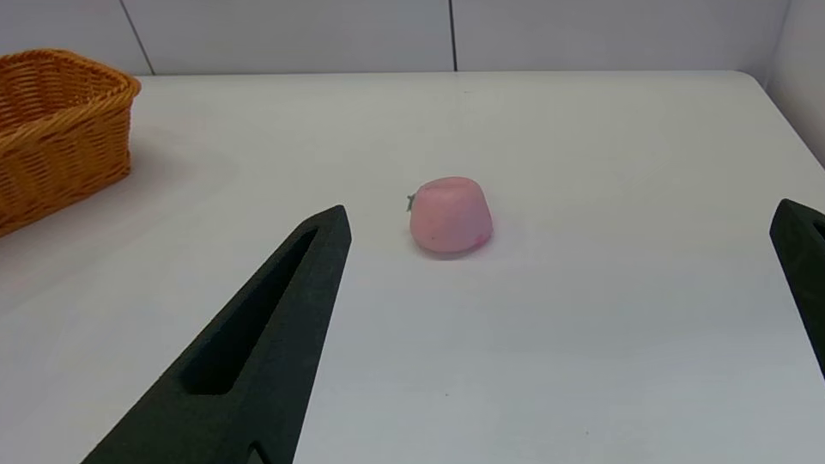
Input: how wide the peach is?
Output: 6.4 centimetres
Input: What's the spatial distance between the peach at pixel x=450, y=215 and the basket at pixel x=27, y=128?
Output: 37.9 centimetres
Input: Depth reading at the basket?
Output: 45.8 centimetres
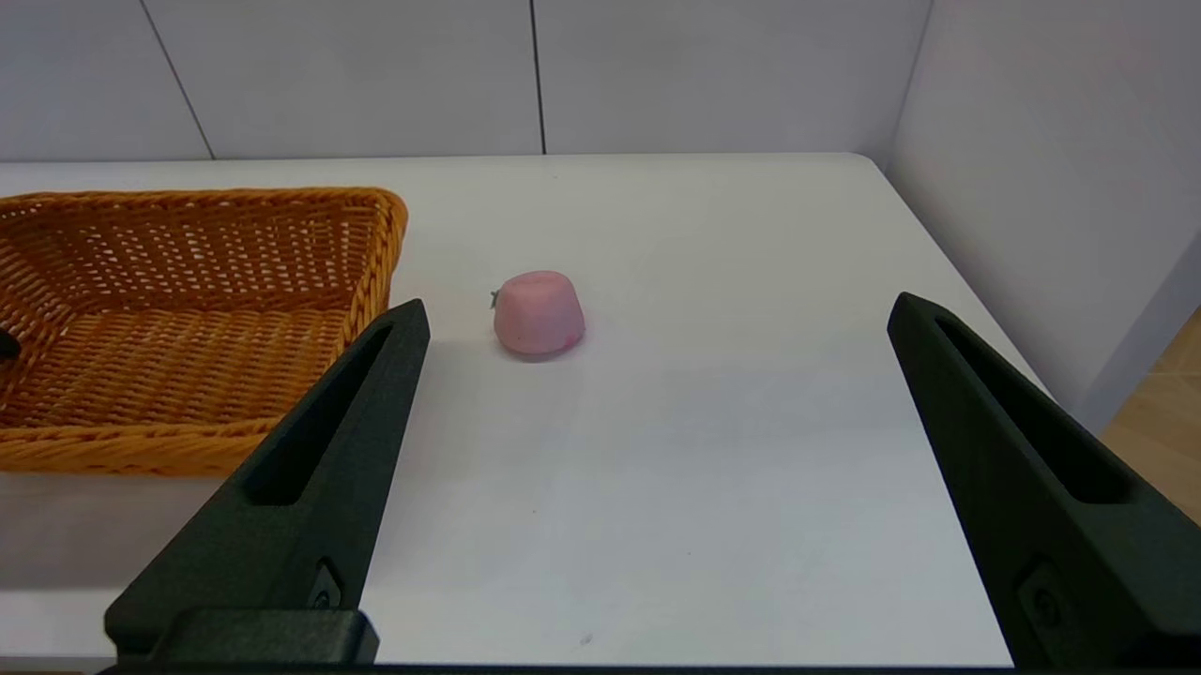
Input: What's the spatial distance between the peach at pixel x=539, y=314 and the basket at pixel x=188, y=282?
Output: 28.6 centimetres
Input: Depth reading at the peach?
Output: 42.6 centimetres
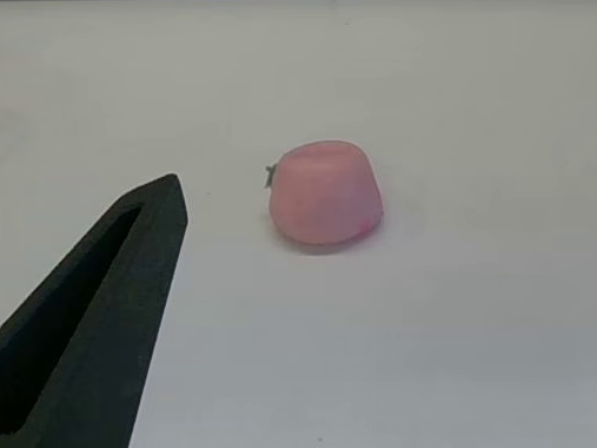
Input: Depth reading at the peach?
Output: 42.7 centimetres
